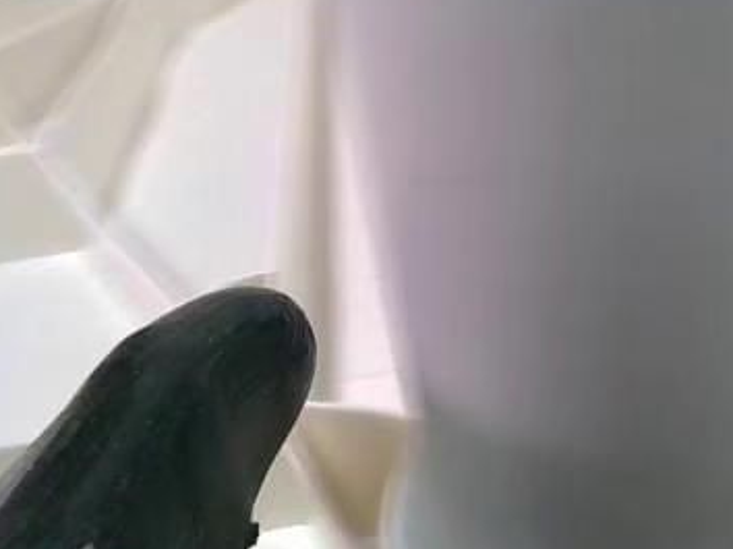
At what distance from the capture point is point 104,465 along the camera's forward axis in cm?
6.6

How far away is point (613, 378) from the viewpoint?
0.061 meters

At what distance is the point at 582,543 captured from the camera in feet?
0.232

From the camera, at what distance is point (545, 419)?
64 mm

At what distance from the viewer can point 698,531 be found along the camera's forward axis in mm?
70

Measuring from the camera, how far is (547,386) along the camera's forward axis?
63 millimetres

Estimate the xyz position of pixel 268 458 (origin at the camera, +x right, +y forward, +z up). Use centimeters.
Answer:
(-1.0, 9.2, -1.9)

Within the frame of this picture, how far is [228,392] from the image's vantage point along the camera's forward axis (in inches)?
3.18

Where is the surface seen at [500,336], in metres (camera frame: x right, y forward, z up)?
(0.010, 0.063, -0.005)

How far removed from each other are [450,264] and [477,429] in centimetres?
1.6

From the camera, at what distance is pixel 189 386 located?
0.247 ft

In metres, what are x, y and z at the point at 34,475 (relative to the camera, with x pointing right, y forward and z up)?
(-0.025, 0.067, -0.015)

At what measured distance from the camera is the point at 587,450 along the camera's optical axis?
6.5 centimetres

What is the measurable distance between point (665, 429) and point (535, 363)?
0.039 ft
